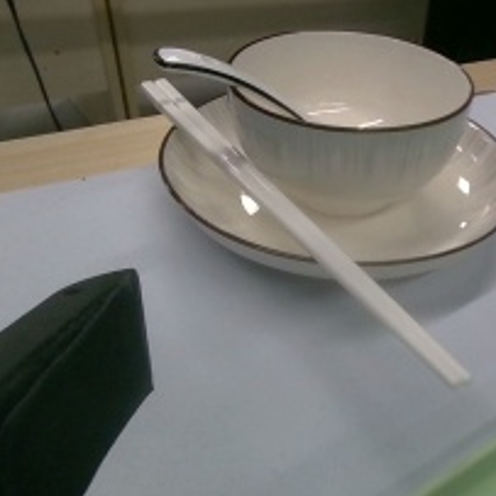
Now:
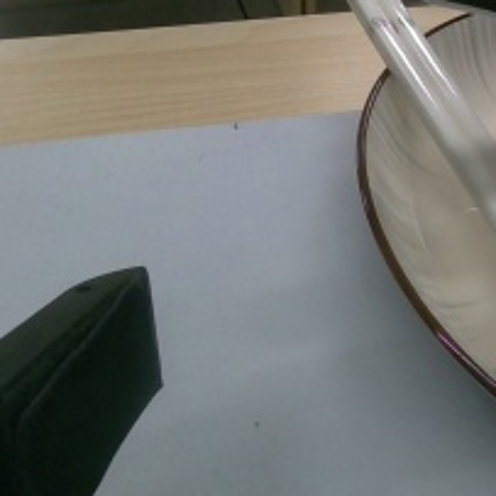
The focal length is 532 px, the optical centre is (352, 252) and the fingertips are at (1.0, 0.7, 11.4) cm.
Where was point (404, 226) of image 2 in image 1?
[196, 201]
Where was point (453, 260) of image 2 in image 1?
[229, 214]
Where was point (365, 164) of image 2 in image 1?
[163, 167]
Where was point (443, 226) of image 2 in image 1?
[219, 200]
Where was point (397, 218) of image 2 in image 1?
[190, 196]
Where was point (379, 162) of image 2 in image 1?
[175, 171]
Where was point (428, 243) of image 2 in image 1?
[213, 209]
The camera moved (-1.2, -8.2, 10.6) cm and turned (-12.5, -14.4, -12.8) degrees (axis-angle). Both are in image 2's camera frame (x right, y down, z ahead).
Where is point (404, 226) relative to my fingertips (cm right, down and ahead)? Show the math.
Same point in image 1: (196, 201)
Lens distortion: small
Corrected for the turn = (196, 201) rotated by (12.5, 14.4, 12.8) degrees = (357, 65)
Shift in y = 65 − 226 = -161 px
Pixels from centre = 65 − 252 = -187 px
Depth = (focal length × move down − pixels from centre × move ahead) / shift = (532 × (-8.2) − (-187) × 10.6) / (-161) = (-4362.4 − (-1982.2)) / (-161) = -2380.2 / (-161) = 14.8 cm
Right of the camera = (x − centre x) × depth / focal length = (404 − 352) × 14.8 / 532 = 1.4 cm
Down from the camera = (y − centre y) × depth / focal length = (226 − 252) × 14.8 / 532 = -0.7 cm
From the fingertips = (right, down, depth) − fingertips = (1.4, -0.7, 14.8) − (1.0, 0.7, 11.4) = (0.4, -1.4, 3.4) cm
Between the fingers? no
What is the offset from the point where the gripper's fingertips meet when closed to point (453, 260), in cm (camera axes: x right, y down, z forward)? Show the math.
Same point in image 1: (229, 214)
Lens distortion: small
Corrected for the turn = (229, 214) rotated by (12.5, 14.4, 12.8) degrees = (387, 84)
Shift in y = 84 − 260 = -176 px
Pixels from centre = 84 − 252 = -168 px
Depth = (focal length × move down − pixels from centre × move ahead) / shift = (532 × (-8.2) − (-168) × 10.6) / (-176) = (-4362.4 − (-1780.8)) / (-176) = -2581.6 / (-176) = 14.7 cm
Right of the camera = (x − centre x) × depth / focal length = (453 − 352) × 14.7 / 532 = 2.8 cm
Down from the camera = (y − centre y) × depth / focal length = (260 − 252) × 14.7 / 532 = 0.2 cm
From the fingertips = (right, down, depth) − fingertips = (2.8, 0.2, 14.7) − (1.0, 0.7, 11.4) = (1.8, -0.5, 3.3) cm
Between the fingers? no
